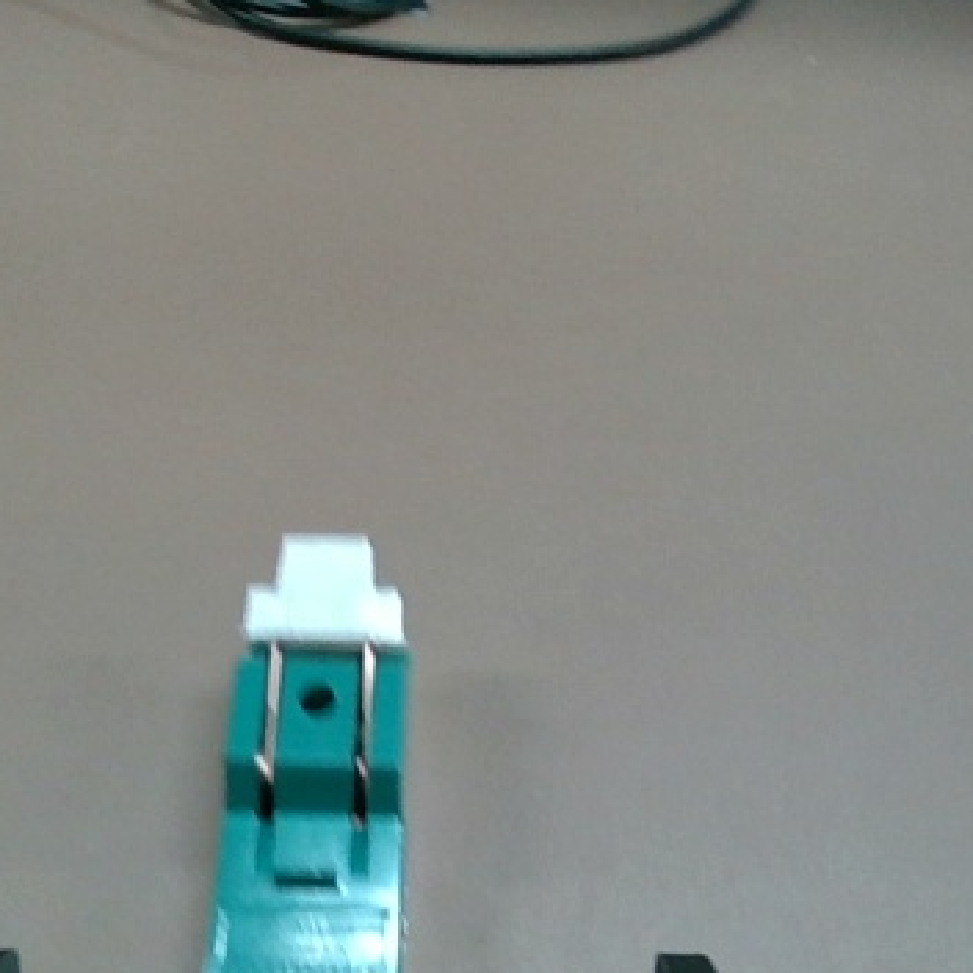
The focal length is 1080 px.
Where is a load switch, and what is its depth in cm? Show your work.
Pixel: (313, 902)
Edge pixels: (220, 846), (405, 855)
Size in the image = sqrt((405 - 220)^2 + (855 - 846)^2) = 185 px
Actual size ≈ 4.3 cm
Depth = focal length * actual size / size in the image = 1080 * 4.3 / 185 = 25.1 cm
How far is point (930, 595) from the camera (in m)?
0.33
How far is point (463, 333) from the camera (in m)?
0.39
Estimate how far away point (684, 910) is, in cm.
27.5
